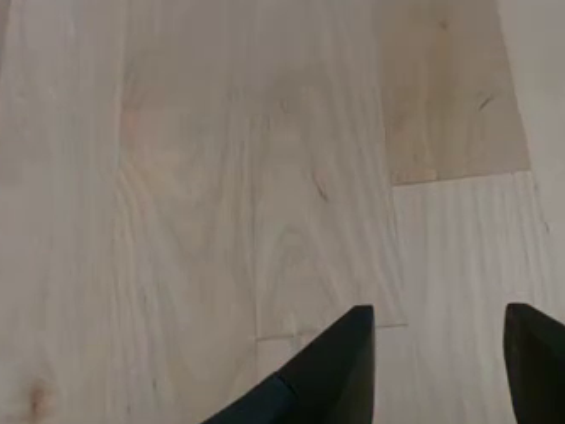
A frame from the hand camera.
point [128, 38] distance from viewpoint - 21.8 centimeters
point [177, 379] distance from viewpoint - 16.8 centimeters
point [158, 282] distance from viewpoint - 18.0 centimeters
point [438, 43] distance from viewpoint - 19.3 centimeters
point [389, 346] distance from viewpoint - 15.9 centimeters
